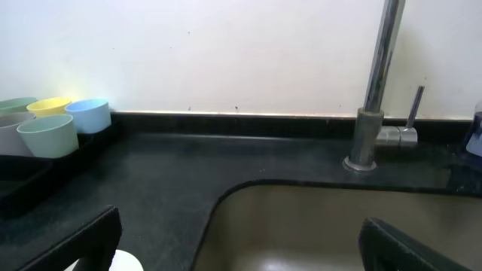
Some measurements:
side offset from the gripper to the tray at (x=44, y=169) - left: 290 millimeters
the faucet offset from gripper (L/R) - right: 192 millimeters
forward gap from the jaw tips along the gripper's axis to the tray - 214 millimeters
